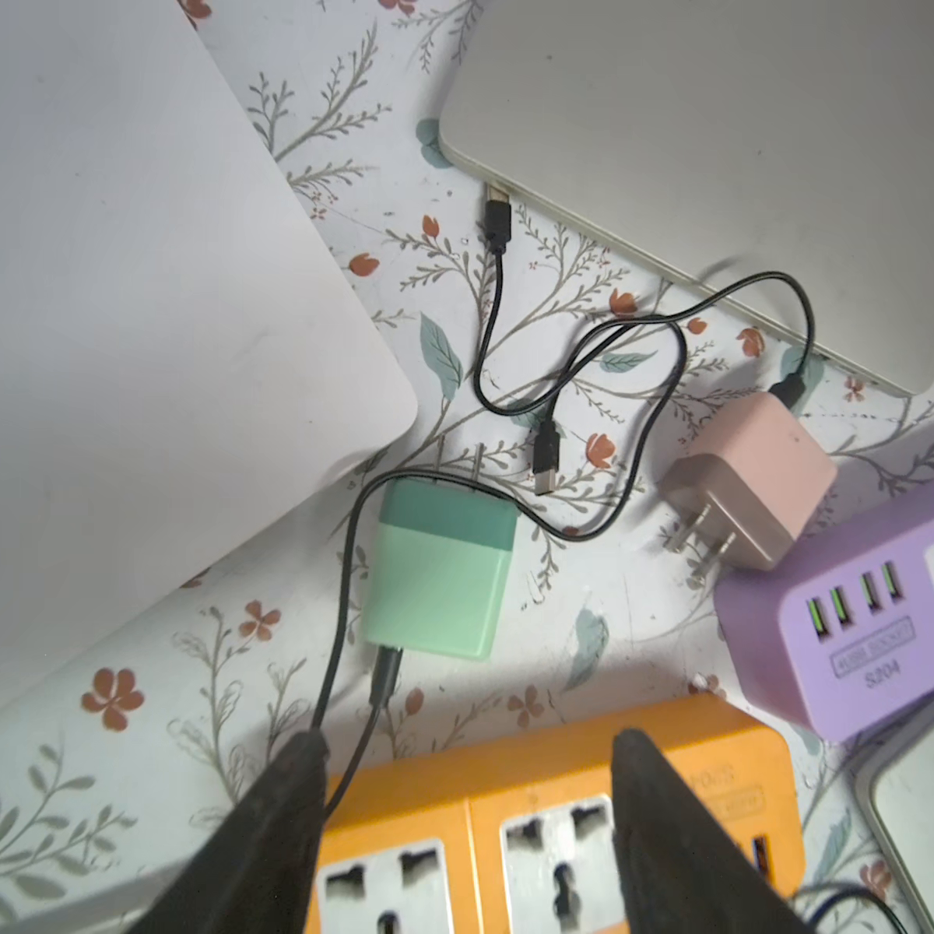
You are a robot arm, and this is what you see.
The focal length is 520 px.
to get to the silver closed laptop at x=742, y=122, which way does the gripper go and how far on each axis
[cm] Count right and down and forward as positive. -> 9.3, -10.6, 15.2
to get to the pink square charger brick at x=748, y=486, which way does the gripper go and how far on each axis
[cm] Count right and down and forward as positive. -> 8.8, -0.5, 8.7
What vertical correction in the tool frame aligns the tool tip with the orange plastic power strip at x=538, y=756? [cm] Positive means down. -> 5.7
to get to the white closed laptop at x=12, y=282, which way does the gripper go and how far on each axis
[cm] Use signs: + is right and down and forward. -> -12.7, -6.5, 8.5
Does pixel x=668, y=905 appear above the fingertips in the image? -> no
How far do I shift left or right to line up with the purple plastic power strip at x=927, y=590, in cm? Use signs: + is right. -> 15.0
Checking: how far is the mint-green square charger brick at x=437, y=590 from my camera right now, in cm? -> 15.4
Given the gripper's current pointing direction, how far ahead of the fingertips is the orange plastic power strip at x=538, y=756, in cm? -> 4.1
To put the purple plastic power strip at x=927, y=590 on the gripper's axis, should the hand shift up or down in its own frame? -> down
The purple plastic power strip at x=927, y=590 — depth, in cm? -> 17.4
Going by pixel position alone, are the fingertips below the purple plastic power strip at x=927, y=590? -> yes
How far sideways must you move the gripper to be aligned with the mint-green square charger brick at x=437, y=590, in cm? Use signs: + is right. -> -1.3
